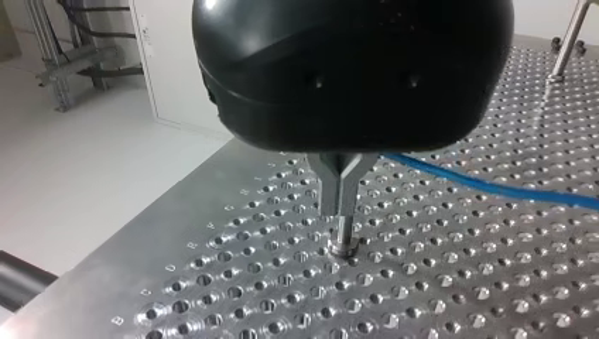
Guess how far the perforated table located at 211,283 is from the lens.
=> About 0.24 metres.
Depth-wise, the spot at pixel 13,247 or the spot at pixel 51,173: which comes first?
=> The spot at pixel 13,247.
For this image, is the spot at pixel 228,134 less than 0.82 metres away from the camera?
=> Nope.
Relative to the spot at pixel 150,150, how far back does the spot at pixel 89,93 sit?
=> About 0.37 metres.
